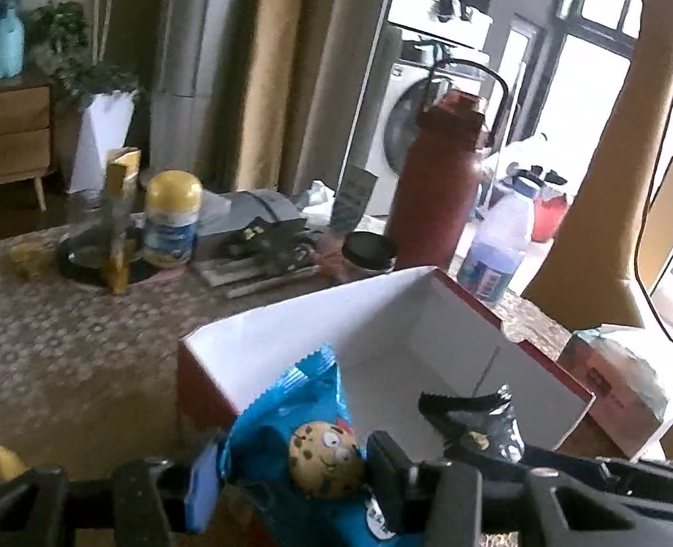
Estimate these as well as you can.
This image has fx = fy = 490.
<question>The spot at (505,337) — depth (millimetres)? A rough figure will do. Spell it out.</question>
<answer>Four hundred thirty-two millimetres</answer>
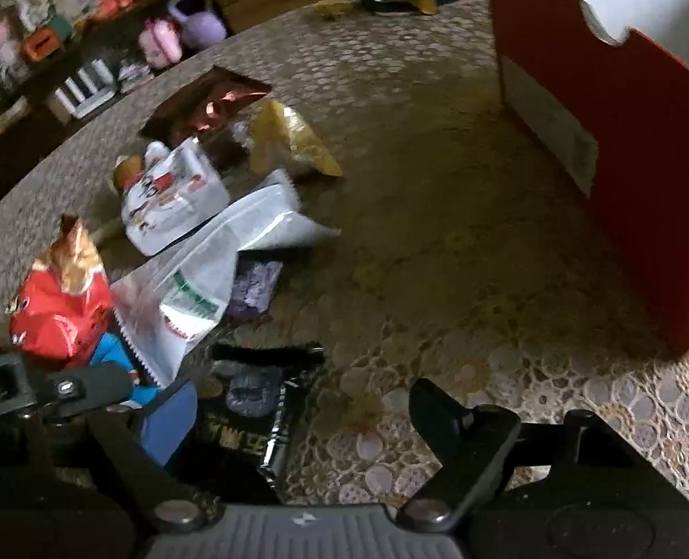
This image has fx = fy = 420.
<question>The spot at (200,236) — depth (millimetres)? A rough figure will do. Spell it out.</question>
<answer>One hundred ninety-nine millimetres</answer>
